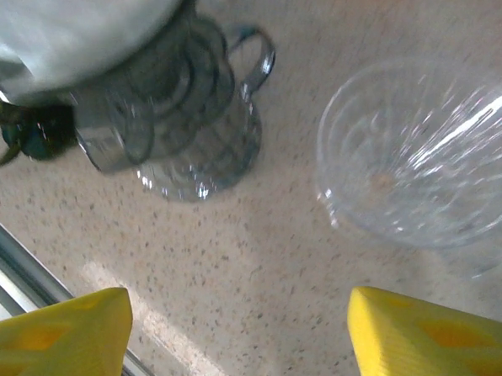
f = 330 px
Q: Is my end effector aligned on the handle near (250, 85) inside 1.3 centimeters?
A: No
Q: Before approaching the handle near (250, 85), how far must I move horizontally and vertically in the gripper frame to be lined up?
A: 1.2 centimeters right, then 2.1 centimeters up
